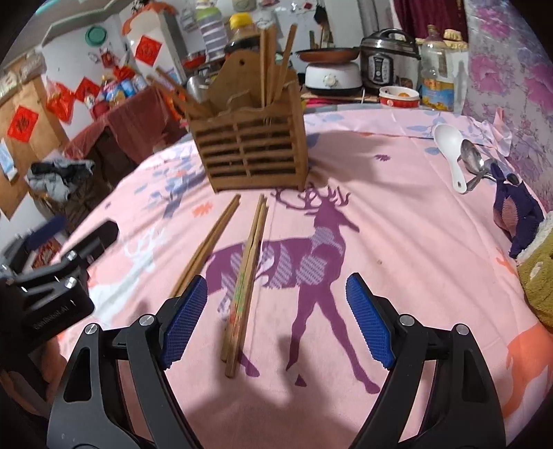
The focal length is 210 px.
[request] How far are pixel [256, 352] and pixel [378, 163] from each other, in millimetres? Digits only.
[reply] 286
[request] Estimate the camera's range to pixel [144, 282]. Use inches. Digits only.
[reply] 8.0
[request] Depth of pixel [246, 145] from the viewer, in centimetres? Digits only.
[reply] 25.6
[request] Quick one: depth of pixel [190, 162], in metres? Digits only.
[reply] 0.442
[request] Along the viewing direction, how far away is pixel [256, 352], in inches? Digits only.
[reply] 5.3
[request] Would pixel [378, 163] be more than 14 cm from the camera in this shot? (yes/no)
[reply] yes
